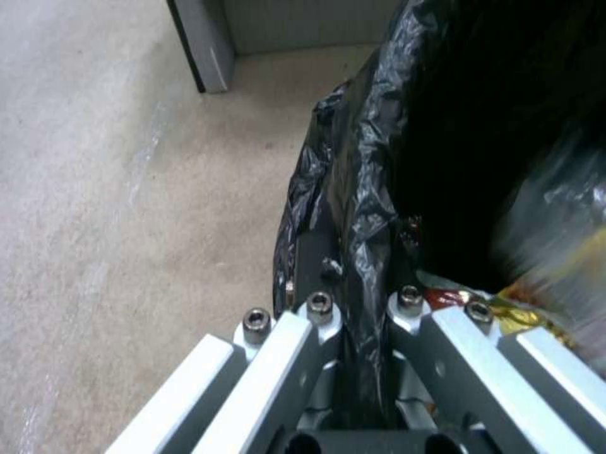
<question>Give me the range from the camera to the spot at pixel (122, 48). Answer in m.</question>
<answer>0.791 metres</answer>
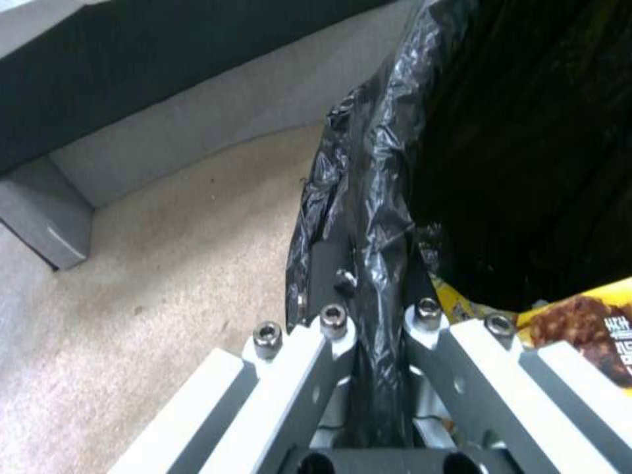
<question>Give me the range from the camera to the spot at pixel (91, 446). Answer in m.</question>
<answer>0.406 metres</answer>
